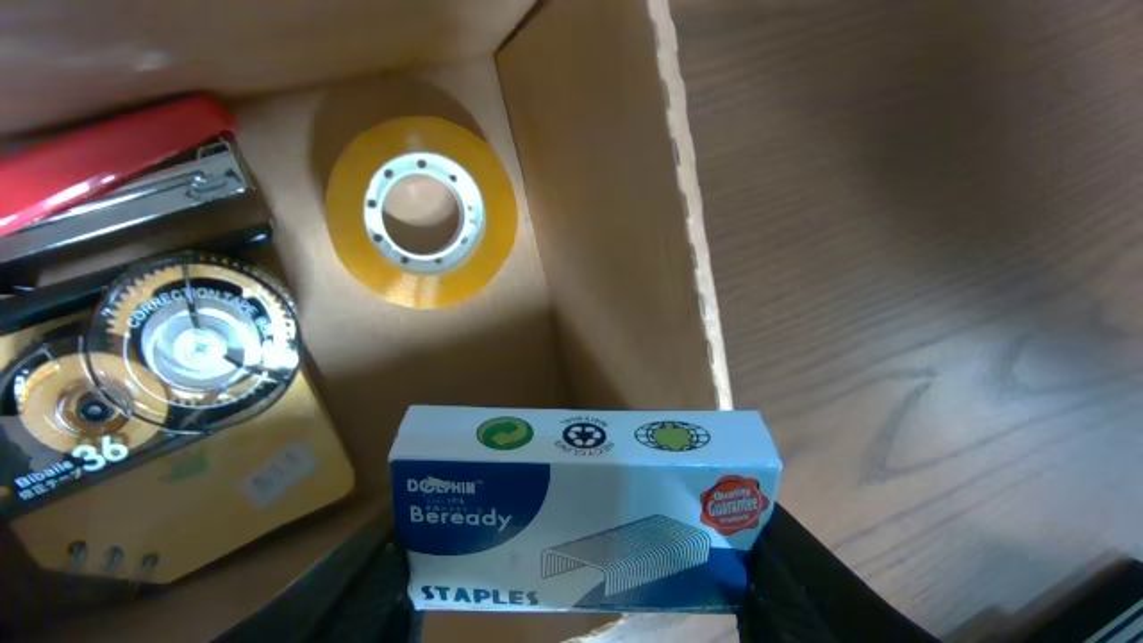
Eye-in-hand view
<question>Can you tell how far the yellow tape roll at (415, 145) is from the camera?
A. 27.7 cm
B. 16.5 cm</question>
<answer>B</answer>
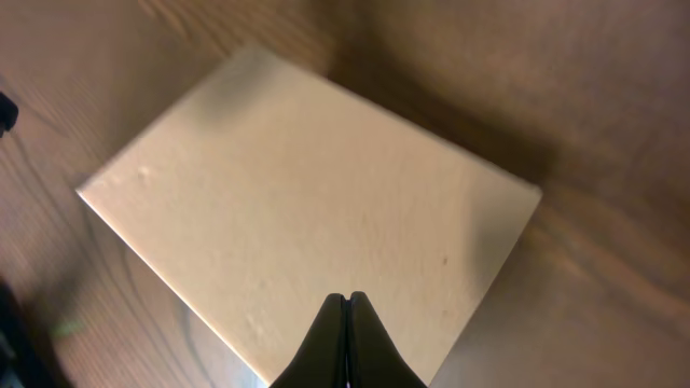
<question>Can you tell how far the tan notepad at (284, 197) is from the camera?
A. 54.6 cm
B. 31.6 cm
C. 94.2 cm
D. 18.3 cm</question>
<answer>D</answer>
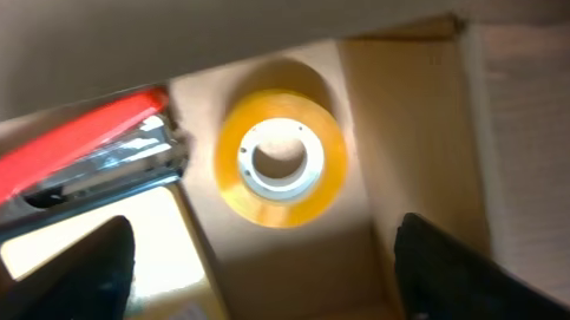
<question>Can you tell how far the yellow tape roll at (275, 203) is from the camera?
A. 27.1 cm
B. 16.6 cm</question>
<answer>B</answer>
